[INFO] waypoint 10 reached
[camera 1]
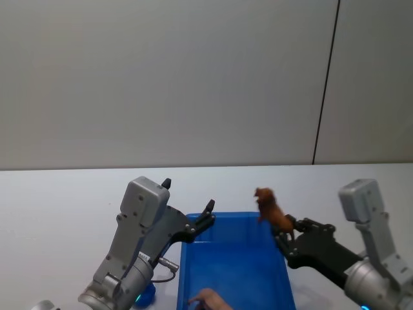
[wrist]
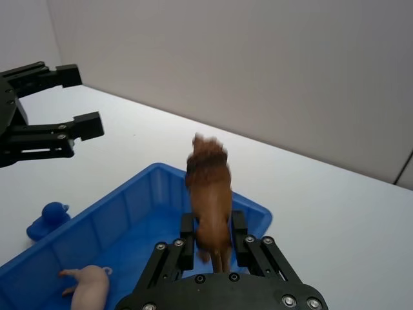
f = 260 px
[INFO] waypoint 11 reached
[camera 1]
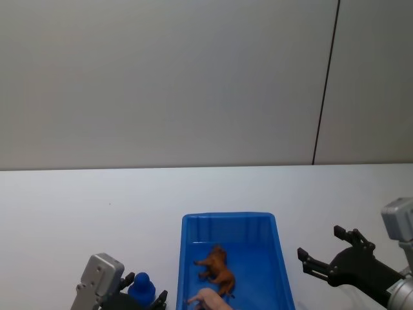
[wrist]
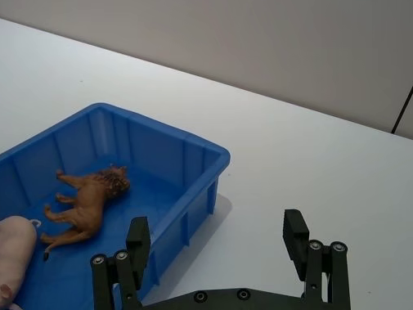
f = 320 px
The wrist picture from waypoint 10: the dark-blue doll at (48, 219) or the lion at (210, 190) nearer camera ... the lion
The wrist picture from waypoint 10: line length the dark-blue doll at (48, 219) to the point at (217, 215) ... 26 cm
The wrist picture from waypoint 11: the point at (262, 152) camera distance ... 43 cm
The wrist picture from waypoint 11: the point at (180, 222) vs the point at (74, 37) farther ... the point at (74, 37)
